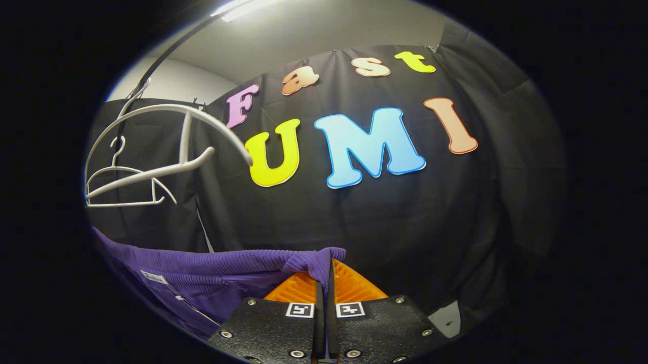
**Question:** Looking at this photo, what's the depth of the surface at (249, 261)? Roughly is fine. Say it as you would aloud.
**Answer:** twelve centimetres

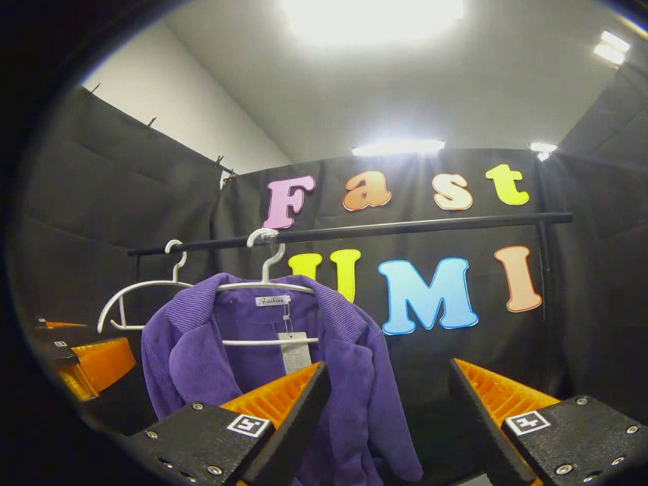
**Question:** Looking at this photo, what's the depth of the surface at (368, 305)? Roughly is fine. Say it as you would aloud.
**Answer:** eighty-eight centimetres

